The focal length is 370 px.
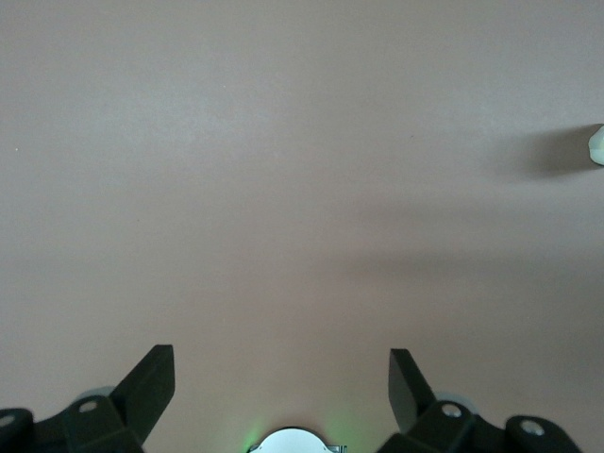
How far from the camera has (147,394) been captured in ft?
0.41

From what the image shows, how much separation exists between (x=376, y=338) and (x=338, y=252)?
181 millimetres

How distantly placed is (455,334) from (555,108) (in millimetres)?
426

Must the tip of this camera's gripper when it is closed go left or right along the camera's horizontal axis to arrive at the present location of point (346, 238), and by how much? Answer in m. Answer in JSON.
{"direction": "right", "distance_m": 0.084}

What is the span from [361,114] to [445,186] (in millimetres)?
189

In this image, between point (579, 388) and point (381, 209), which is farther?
point (579, 388)

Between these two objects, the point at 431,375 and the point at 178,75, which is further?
the point at 431,375

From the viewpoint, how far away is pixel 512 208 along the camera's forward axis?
0.63 meters

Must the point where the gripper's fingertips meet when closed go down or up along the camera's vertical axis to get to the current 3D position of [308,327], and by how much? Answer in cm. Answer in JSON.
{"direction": "down", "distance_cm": 11.8}

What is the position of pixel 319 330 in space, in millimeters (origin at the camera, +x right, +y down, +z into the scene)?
(27, 186, 679)

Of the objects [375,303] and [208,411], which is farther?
[208,411]

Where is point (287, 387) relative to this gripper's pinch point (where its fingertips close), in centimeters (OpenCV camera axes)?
(-2.4, 24.0, 53.9)

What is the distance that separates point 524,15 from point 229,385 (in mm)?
815

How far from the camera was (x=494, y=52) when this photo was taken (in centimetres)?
58.2

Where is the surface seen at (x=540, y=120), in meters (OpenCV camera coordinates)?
(0.392, -0.183, 0.603)

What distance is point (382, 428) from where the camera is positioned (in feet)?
2.37

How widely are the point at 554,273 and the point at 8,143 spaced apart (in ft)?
3.21

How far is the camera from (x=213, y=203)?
0.63m

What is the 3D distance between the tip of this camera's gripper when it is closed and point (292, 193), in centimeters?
48.1

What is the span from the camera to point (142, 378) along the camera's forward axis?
4.81 inches

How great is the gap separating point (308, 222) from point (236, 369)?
317 millimetres

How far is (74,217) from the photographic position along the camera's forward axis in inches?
25.07

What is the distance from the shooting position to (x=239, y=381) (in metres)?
0.70

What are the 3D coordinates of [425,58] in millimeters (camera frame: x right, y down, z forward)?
(193, -276, 584)

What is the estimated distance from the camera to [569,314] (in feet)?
2.21
